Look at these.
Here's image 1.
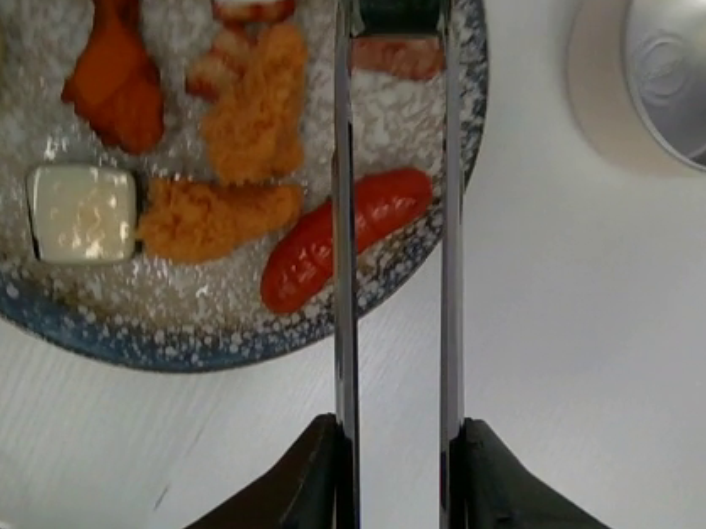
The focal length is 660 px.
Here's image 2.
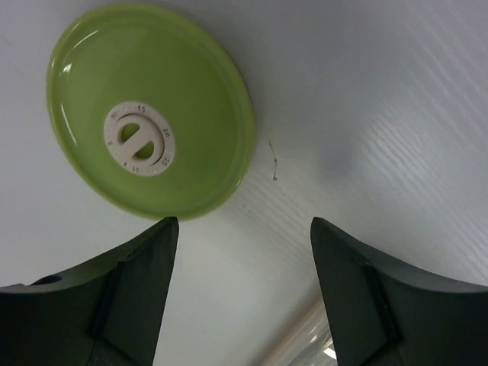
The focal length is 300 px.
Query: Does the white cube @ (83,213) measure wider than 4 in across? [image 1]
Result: no
